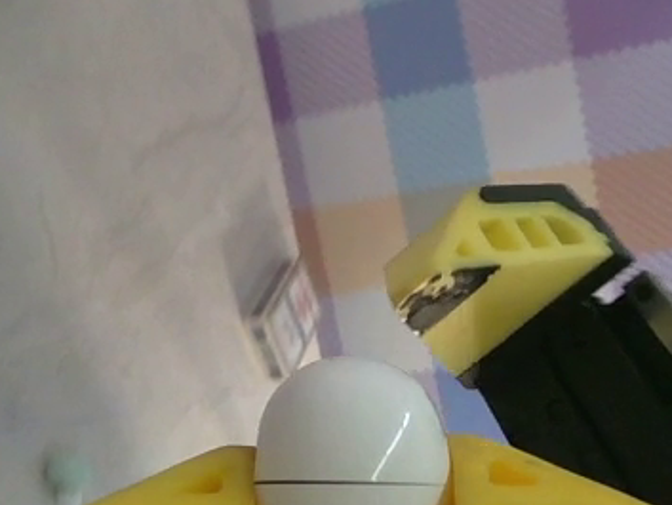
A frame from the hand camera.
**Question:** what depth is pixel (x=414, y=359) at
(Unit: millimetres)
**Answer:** 738

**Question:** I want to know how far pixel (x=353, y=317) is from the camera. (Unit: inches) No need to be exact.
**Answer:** 29

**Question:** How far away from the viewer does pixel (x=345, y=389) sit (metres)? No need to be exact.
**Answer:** 0.08

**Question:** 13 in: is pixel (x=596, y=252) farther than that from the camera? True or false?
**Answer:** false

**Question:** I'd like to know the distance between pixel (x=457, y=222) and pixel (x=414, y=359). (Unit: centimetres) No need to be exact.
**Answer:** 57

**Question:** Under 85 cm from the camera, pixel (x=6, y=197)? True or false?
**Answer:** true

